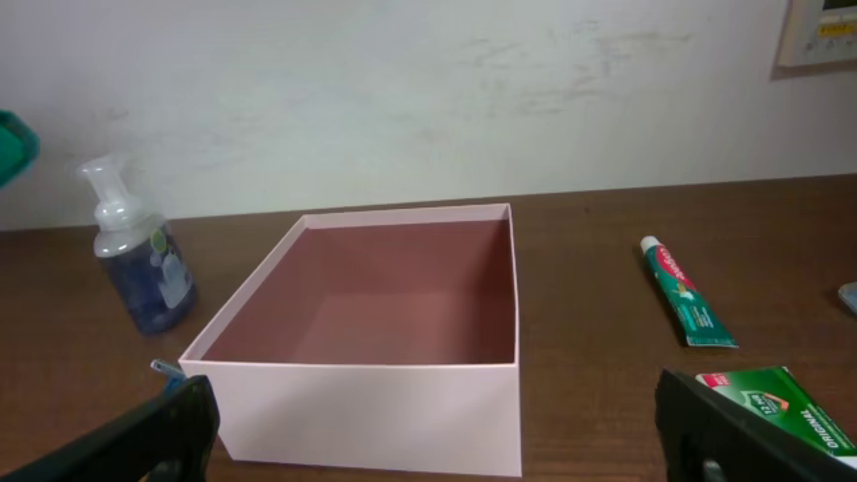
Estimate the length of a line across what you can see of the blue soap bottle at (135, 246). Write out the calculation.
Physical span ≈ 17.3 cm
Edge pixels: (88, 162), (178, 321)
Span in the image = √((178 − 88)² + (321 − 162)²) = 183 px
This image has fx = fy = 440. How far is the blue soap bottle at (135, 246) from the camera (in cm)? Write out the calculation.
Distance from the camera = focal length × physical span / span in the image = 440 × 17.3 / 183 = 41.6 cm
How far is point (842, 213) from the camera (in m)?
0.467
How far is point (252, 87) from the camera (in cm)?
59.2
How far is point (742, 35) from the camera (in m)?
0.489
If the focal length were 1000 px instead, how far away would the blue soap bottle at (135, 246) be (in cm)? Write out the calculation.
Distance from the camera = focal length × physical span / span in the image = 1000 × 17.3 / 183 = 94.5 cm
